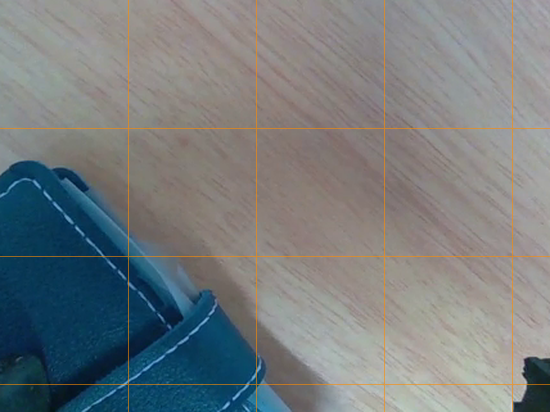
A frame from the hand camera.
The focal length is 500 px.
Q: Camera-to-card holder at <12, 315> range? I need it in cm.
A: About 9.2 centimetres.
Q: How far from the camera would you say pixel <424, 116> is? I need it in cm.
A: About 12.7 centimetres.
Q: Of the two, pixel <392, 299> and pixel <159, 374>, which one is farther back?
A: Pixel <392, 299>.
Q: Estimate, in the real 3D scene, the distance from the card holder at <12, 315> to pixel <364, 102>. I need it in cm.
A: About 8.9 centimetres.
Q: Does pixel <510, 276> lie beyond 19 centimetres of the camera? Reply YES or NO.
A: NO.
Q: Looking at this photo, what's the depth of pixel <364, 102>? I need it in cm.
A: About 12.3 centimetres.
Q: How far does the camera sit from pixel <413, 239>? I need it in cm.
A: About 13.0 centimetres.
